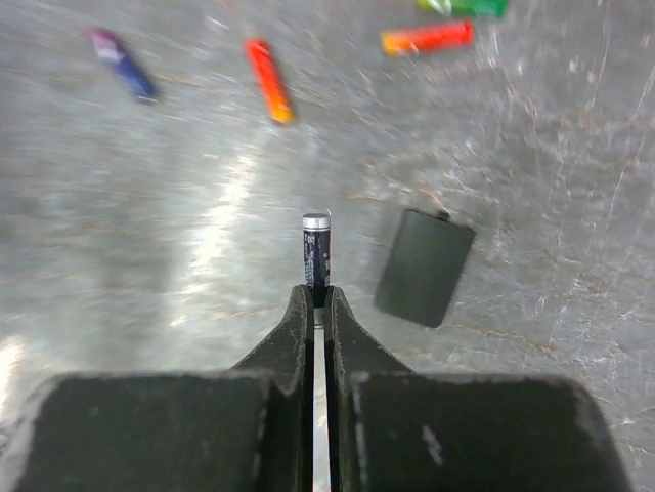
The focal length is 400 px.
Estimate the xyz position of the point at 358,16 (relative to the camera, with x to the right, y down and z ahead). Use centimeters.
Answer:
(1.7, -11.8, 20.4)

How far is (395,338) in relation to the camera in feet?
0.727

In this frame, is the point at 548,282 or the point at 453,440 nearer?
the point at 453,440

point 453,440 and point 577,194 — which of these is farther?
point 577,194

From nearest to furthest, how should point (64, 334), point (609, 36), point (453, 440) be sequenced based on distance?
point (453, 440), point (609, 36), point (64, 334)

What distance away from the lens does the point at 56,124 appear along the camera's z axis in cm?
22.5

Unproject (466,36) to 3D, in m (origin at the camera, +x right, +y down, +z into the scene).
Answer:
(0.068, -0.101, 0.192)

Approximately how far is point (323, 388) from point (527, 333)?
0.185 m

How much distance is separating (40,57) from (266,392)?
269 millimetres

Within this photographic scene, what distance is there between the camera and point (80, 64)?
0.219m

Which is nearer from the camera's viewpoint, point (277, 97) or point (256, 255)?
point (277, 97)

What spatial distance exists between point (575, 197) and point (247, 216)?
0.569ft

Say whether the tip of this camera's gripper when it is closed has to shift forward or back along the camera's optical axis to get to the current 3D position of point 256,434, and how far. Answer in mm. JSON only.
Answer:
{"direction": "back", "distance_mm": 117}

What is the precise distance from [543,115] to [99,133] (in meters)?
0.239

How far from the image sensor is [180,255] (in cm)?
22.7

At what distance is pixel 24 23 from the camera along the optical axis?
220 millimetres

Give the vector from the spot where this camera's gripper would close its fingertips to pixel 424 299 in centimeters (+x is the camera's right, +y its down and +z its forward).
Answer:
(5.5, 1.0, 6.4)

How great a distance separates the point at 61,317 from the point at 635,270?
32.3 cm

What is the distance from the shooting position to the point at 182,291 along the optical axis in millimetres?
230

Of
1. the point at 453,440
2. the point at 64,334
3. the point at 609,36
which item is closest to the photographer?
the point at 453,440

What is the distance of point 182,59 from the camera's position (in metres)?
0.214

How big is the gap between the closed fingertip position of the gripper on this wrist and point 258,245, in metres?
0.083

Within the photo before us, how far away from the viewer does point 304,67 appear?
0.686 ft

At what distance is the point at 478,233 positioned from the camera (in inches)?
8.30

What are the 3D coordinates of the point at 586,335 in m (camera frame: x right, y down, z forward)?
(0.140, 0.048, 0.212)

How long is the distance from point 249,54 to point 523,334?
0.210 metres

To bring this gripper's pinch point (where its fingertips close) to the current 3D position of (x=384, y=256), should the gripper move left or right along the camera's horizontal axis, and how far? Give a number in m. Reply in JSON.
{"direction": "right", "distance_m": 0.034}
